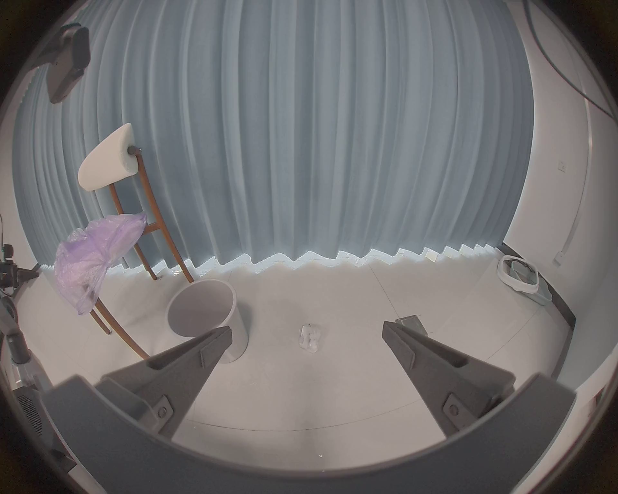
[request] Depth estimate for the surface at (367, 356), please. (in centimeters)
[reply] I'd say 49.9 centimeters.
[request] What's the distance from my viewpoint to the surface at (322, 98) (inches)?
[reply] Somewhere near 20.2 inches.
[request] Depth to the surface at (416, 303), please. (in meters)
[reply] Somewhere near 0.655 meters.
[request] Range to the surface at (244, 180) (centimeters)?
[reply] Around 63.3 centimeters.
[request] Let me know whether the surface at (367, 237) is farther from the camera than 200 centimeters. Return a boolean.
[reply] false
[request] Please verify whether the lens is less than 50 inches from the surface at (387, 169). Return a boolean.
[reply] true
